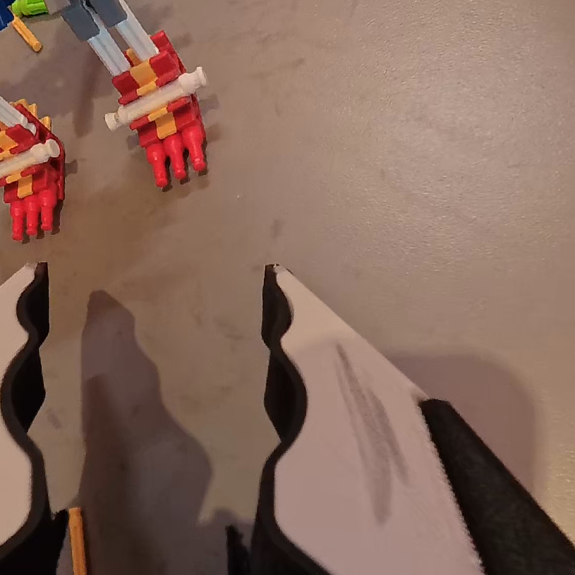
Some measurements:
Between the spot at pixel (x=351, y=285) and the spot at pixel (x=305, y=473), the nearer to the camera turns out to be the spot at pixel (x=305, y=473).
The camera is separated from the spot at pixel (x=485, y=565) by 7 cm.
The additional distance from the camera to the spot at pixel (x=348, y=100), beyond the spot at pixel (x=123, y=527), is 3 cm.
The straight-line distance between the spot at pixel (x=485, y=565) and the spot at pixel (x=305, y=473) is 2 cm.
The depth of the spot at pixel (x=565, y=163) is 15 cm.
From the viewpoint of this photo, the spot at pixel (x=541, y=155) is 15 cm away.
